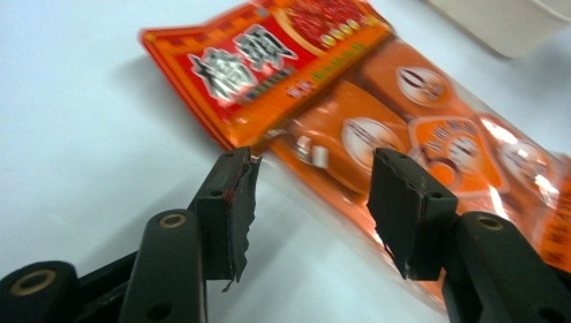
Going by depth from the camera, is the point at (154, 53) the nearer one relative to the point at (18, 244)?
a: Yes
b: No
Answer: b
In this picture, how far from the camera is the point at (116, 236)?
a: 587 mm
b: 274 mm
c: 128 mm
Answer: c
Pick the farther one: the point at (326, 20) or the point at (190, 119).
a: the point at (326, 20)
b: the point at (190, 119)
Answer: a
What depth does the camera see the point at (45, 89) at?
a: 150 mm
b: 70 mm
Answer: a
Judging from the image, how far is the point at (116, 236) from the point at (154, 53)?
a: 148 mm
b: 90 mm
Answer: b
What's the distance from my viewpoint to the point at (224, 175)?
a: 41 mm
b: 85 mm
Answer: b
